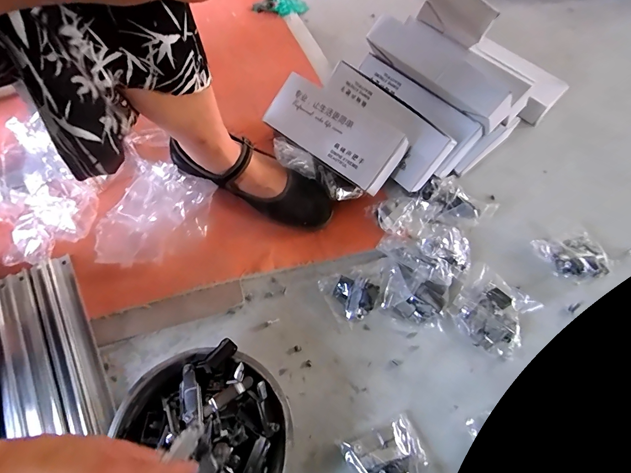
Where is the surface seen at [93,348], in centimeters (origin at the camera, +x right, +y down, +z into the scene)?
(-26.8, 13.6, 41.0)

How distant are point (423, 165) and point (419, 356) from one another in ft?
0.84

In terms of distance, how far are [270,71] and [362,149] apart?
279 millimetres

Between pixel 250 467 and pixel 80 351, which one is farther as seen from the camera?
pixel 80 351

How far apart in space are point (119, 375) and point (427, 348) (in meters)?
0.38

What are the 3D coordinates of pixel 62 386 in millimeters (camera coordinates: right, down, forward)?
(-283, 168, 379)

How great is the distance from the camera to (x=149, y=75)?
10.62 inches

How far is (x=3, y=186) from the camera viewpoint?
1.515ft

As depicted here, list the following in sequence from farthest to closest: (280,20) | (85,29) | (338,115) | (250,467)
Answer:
(280,20), (338,115), (250,467), (85,29)

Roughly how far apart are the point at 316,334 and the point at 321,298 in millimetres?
48

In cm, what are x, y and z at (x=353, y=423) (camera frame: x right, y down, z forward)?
(4.4, 21.7, 39.8)

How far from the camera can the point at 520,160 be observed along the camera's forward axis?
2.106ft

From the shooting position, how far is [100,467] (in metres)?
0.25

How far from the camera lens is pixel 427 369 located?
0.43 metres

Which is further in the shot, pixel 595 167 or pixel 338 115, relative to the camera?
pixel 595 167

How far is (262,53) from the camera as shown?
2.180 feet

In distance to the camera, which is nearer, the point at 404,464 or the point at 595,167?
the point at 404,464

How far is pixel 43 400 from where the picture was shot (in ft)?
1.22

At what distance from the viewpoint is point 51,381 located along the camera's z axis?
15.02 inches

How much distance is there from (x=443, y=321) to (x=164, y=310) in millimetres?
363

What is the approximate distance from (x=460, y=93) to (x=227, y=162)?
0.32 meters

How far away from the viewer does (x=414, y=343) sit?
17.52 inches

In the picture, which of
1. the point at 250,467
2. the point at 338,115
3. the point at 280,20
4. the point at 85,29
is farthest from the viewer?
the point at 280,20
